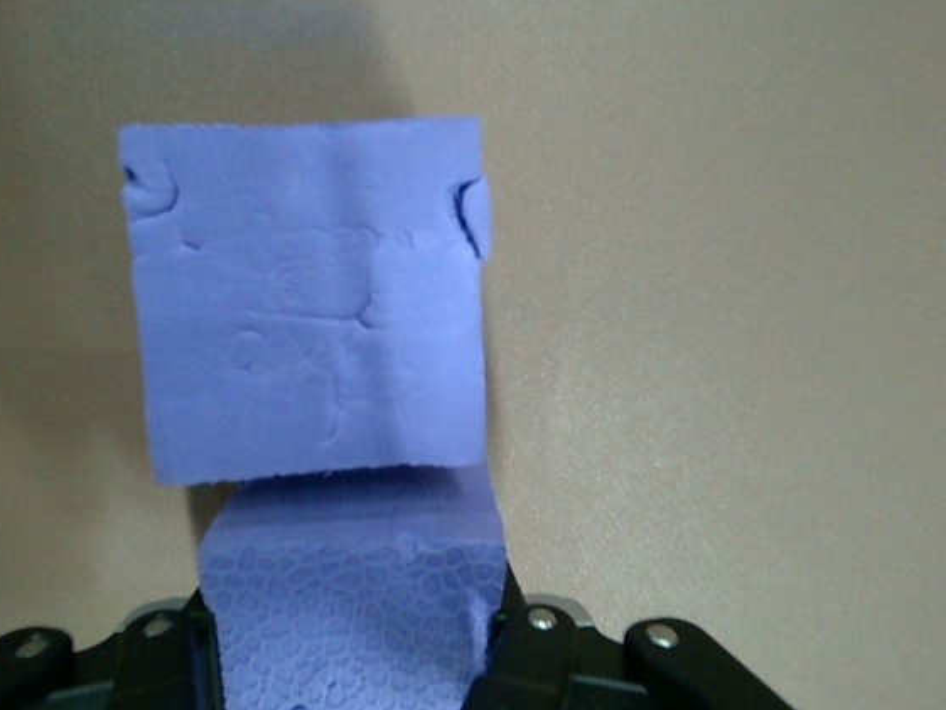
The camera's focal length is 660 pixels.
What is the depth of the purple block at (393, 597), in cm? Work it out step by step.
True span ~ 5.2 cm
Edge pixels: (205, 602), (503, 595)
Apparent span = sqrt((503 - 205)**2 + (602 - 595)**2) = 298 px
Distance from the camera = focal length * true span / apparent span = 660 * 5.2 / 298 = 11.5 cm
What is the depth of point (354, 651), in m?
0.114
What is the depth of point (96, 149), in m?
0.164
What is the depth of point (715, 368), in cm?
17.5
